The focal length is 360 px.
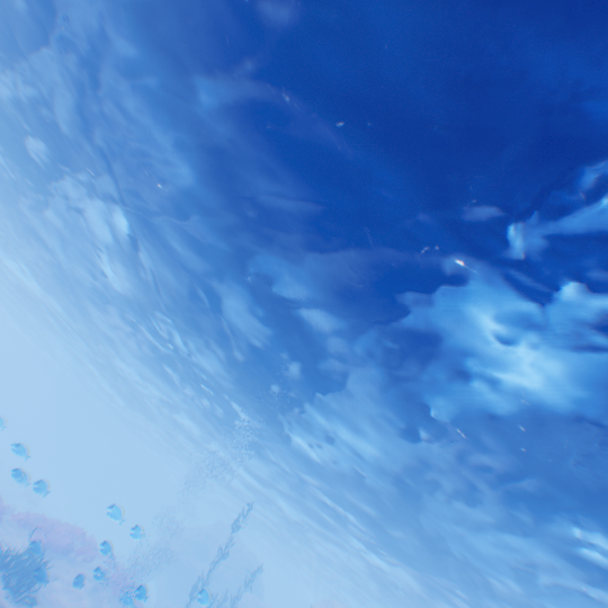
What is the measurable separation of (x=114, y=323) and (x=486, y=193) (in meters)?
25.4

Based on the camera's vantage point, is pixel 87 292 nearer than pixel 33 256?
Yes

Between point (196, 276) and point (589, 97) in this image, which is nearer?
point (589, 97)

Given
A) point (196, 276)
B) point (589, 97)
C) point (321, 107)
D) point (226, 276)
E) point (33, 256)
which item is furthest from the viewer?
point (33, 256)

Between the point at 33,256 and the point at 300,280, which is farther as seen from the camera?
the point at 33,256

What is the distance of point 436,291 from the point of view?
350 inches

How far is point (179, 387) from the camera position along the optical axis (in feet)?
87.1

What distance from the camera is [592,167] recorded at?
5855mm

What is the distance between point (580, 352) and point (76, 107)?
16.2 m

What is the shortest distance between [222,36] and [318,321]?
8151mm

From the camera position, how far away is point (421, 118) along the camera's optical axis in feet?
21.8

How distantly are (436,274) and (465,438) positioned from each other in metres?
6.42

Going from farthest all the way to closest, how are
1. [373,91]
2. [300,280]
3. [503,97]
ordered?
[300,280] > [373,91] > [503,97]

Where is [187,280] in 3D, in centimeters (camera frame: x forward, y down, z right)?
(1539, -100, -508)

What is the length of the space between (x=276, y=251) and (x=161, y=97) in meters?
5.25

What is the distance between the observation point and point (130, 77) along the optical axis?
9.73m

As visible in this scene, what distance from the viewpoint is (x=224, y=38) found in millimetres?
7623

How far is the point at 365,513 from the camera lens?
2169cm

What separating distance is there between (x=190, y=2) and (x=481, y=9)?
5853 mm

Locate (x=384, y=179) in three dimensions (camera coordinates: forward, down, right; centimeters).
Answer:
(778, -267, 171)

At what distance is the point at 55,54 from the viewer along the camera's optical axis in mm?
10748

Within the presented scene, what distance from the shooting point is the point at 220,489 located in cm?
4536

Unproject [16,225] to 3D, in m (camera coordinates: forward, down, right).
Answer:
(23.56, -5.32, -19.59)
